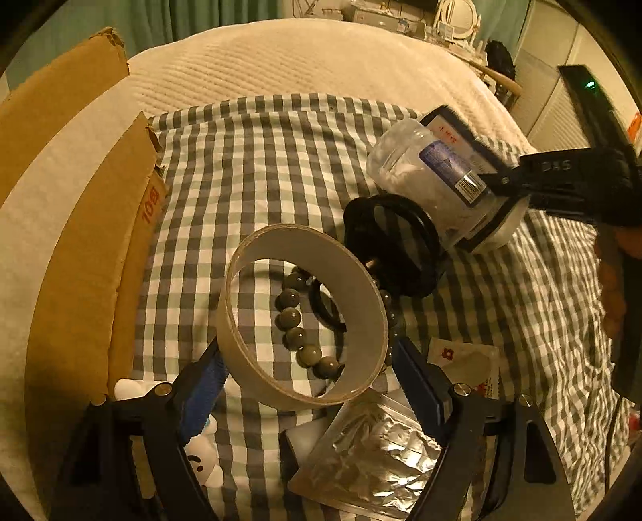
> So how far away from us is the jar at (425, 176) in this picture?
13.1 cm
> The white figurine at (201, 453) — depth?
8.0 cm
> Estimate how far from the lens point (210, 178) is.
17.8 cm
